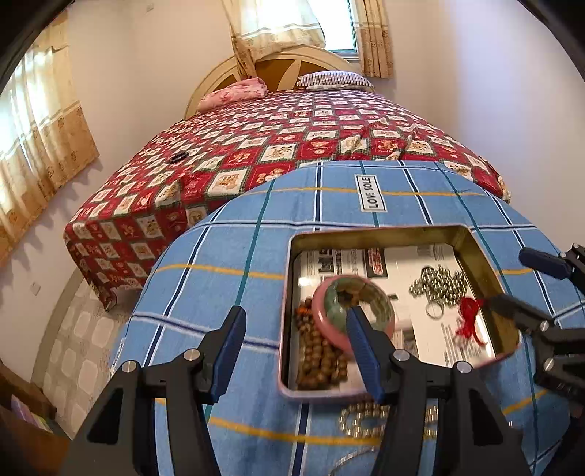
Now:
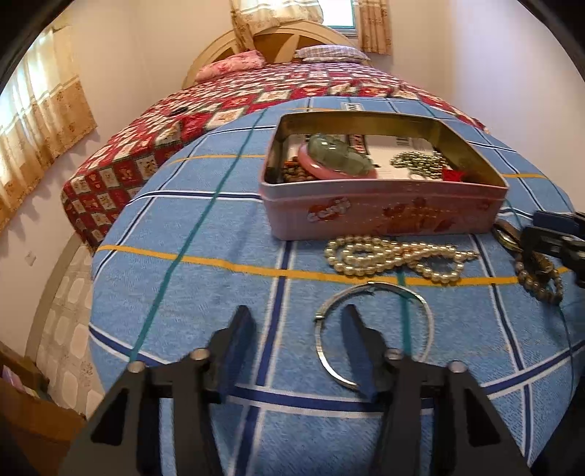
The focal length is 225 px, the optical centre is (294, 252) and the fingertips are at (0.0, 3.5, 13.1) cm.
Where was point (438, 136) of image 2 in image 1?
[460, 243]
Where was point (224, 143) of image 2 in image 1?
[228, 246]
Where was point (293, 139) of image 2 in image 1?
[305, 257]
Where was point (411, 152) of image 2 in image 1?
[431, 269]
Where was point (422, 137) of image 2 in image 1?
[444, 243]
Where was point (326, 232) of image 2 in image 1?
[339, 401]
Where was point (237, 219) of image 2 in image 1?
[254, 376]
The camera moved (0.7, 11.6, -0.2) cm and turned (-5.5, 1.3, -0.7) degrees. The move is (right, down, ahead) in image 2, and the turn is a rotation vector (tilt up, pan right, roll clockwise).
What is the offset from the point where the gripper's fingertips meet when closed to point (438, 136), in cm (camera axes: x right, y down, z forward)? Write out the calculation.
In image 1: (460, 243)
Lens distortion: too large to triangulate
Estimated depth ≈ 21.2 cm
Right of the camera ≈ 18.0 cm
Down from the camera ≈ -14.5 cm
From the fingertips = (right, down, depth) - fingertips = (18.0, -14.5, 21.2) - (0.0, 3.5, 13.1) = (18.0, -18.0, 8.1) cm
Between the fingers? no
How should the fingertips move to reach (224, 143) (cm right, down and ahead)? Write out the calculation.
In image 1: (228, 246)
Lens distortion: too large to triangulate
Estimated depth ≈ 27.4 cm
Right of the camera ≈ -9.6 cm
Down from the camera ≈ -14.9 cm
From the fingertips = (right, down, depth) - fingertips = (-9.6, -14.9, 27.4) - (0.0, 3.5, 13.1) = (-9.6, -18.4, 14.3) cm
Between the fingers? no
